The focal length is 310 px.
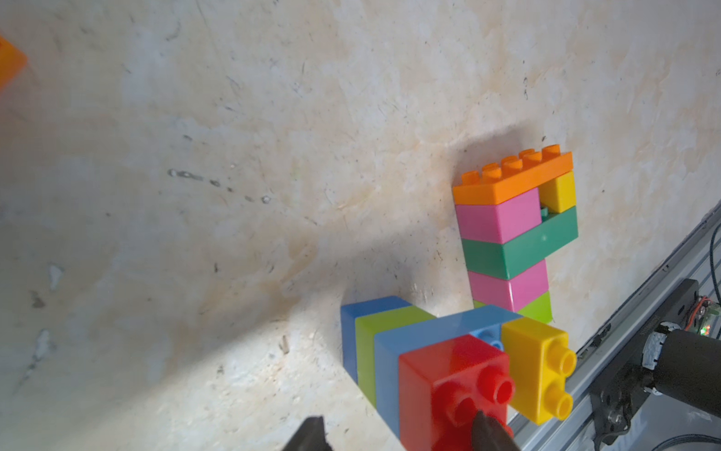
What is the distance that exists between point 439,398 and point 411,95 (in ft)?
0.412

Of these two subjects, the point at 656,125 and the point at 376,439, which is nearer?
the point at 376,439

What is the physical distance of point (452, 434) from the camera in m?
0.082

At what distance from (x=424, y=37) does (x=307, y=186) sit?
89 mm

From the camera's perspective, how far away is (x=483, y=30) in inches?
6.56

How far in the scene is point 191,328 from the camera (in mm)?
122

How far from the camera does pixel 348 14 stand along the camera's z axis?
5.42 inches

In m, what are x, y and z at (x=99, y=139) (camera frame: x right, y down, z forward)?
(-0.082, -0.025, 0.109)

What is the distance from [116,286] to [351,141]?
0.101m

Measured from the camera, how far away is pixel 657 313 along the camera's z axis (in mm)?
264

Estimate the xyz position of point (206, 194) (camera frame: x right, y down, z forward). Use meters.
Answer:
(-0.056, -0.010, 0.121)

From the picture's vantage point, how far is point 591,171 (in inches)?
8.56

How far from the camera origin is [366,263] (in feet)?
0.488

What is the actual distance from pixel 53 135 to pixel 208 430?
11.0cm

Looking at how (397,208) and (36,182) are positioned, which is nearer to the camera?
(36,182)

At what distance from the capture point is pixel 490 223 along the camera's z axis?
0.478 feet

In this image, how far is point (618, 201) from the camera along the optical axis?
0.237 meters

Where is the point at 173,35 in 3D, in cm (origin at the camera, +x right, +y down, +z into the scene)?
(-6.1, -5.9, 11.5)

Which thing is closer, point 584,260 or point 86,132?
point 86,132

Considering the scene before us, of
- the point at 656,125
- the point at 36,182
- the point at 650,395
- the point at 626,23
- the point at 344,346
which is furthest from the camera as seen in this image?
the point at 650,395

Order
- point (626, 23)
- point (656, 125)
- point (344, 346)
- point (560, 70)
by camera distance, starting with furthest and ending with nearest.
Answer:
point (656, 125), point (626, 23), point (560, 70), point (344, 346)

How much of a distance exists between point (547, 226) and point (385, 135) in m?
0.096

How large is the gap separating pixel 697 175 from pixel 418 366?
1.334 ft
